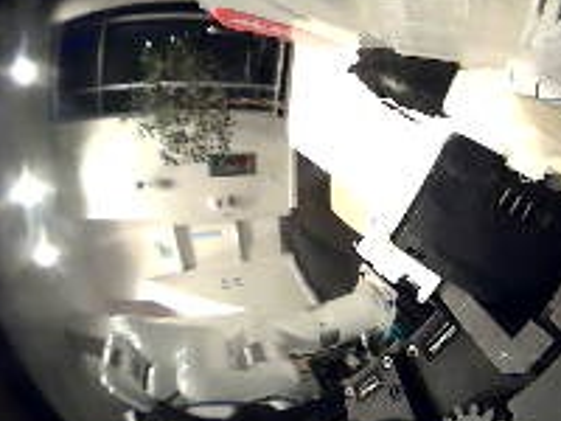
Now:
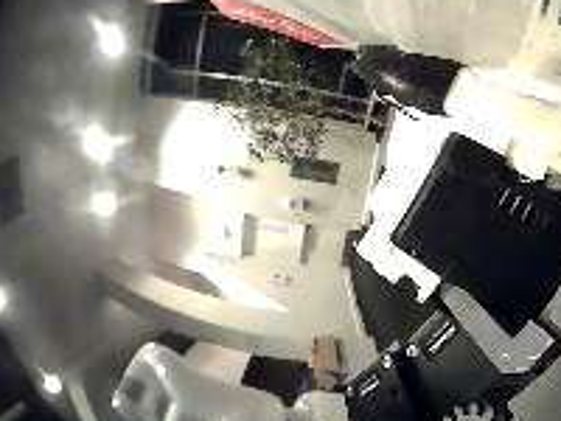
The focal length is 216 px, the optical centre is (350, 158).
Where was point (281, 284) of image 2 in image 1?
[231, 288]
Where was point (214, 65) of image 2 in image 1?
[116, 76]
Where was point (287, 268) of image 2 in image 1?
[231, 269]
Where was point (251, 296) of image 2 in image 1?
[205, 307]
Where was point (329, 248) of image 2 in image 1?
[266, 239]
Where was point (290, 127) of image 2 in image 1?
[198, 125]
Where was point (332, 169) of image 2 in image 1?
[248, 160]
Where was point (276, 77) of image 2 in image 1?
[177, 77]
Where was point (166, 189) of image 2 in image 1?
[93, 221]
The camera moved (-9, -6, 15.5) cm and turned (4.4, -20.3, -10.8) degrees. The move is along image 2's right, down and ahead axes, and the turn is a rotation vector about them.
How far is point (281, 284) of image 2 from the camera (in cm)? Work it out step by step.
Match in image 1: (231, 288)
Lens distortion: too large to triangulate
Depth by eye: about 329.9 cm
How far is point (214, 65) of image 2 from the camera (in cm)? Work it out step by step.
Match in image 1: (116, 76)
Lens distortion: too large to triangulate
Depth by eye: about 290.0 cm
